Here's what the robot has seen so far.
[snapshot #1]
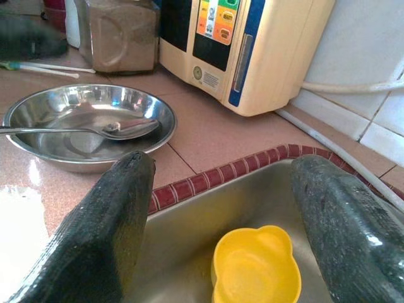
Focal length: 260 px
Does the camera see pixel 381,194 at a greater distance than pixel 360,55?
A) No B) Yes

A

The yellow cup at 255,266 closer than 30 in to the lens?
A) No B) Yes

B

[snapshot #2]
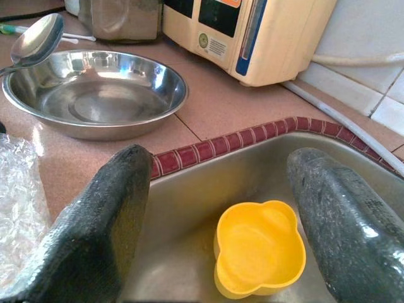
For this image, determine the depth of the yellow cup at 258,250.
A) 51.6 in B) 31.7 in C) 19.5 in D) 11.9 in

D

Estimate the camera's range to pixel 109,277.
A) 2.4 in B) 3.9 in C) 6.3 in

A

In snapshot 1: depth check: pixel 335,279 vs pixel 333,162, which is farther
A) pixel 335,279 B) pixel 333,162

B

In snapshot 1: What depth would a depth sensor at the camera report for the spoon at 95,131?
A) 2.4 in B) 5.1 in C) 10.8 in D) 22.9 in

C

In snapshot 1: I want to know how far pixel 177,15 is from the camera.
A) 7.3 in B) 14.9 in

B

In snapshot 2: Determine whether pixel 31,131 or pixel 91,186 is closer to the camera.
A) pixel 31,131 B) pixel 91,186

B

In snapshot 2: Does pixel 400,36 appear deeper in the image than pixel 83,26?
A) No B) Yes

A

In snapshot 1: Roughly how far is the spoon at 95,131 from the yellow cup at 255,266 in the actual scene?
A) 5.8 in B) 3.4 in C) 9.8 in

C

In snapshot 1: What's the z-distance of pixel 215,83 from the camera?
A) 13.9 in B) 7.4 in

A

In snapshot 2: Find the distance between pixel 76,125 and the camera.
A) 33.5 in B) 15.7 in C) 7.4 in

C

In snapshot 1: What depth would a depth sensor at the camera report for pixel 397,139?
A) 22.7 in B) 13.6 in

B

